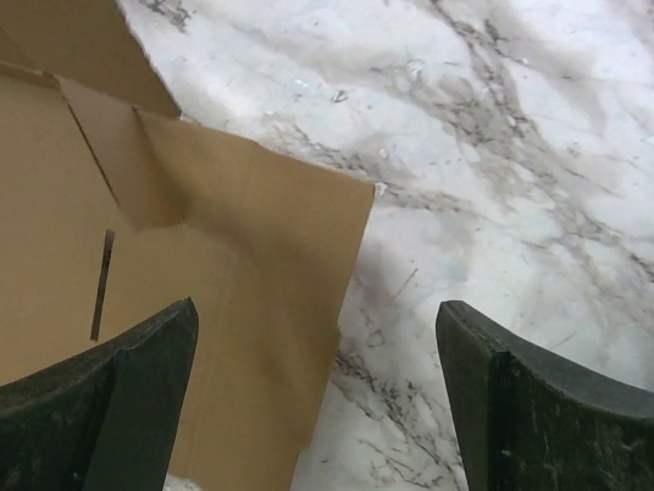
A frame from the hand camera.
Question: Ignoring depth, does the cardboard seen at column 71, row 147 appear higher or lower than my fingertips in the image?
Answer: higher

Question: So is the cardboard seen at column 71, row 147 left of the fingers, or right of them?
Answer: left

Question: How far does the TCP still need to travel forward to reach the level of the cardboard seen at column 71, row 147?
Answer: 11.2 cm

